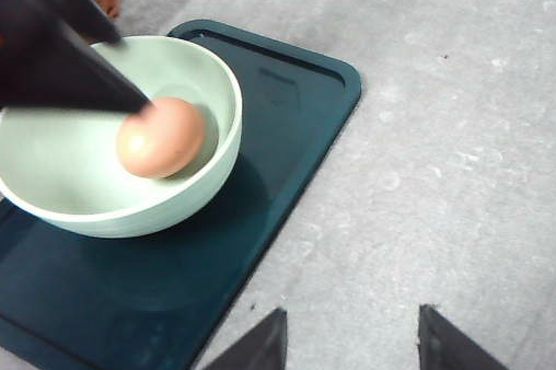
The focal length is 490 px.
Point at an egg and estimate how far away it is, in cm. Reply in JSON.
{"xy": [160, 139], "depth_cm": 27.1}
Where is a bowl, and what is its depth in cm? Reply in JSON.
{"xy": [55, 166], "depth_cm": 28.8}
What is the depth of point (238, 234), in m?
0.297
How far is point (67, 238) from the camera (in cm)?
29.8
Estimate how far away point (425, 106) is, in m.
0.357
